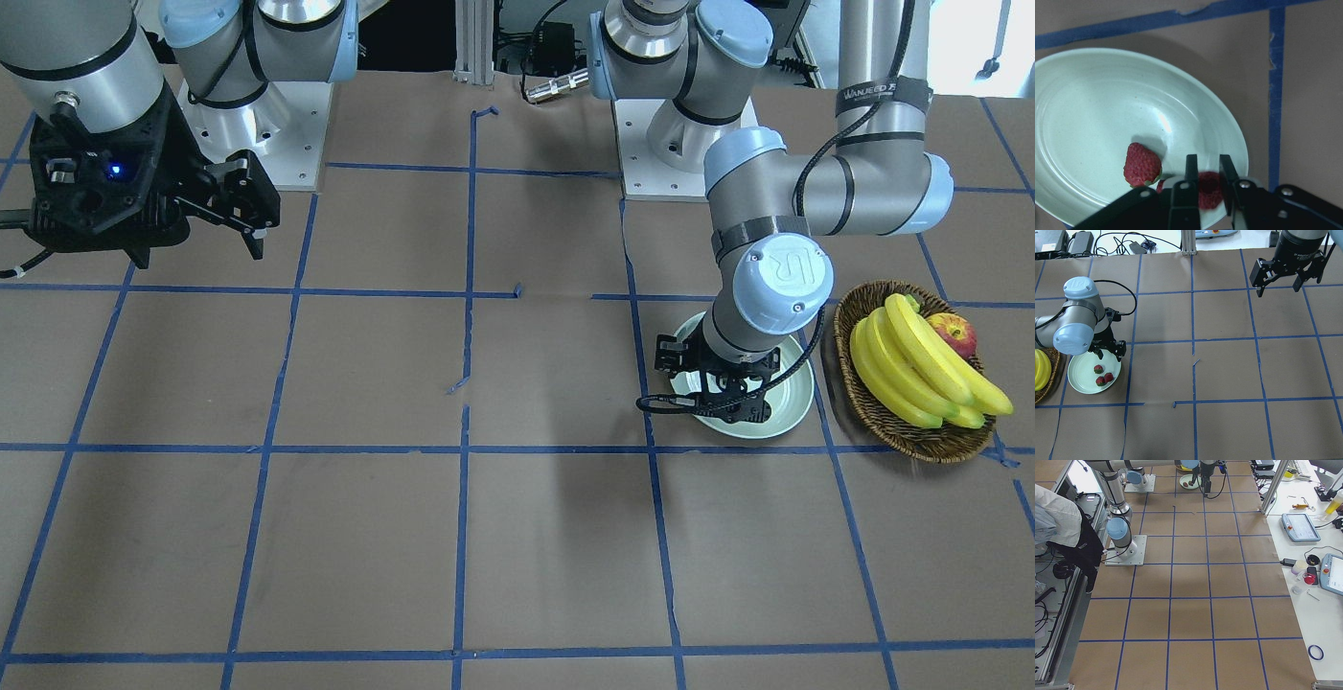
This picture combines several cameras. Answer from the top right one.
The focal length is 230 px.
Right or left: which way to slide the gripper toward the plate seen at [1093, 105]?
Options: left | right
left
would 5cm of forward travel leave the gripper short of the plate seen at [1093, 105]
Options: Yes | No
No
